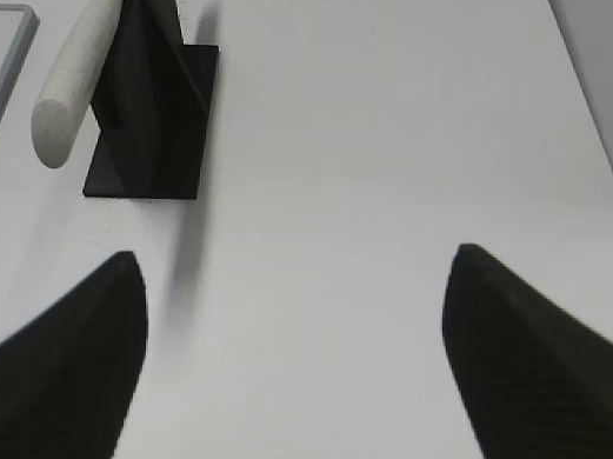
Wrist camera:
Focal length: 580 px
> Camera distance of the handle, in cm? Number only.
26.4
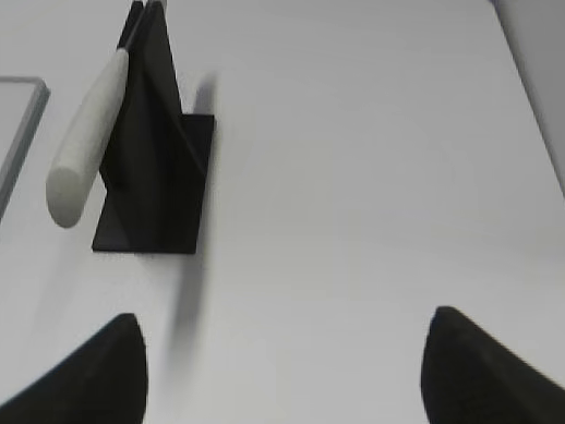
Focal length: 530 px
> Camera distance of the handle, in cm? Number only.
27.5
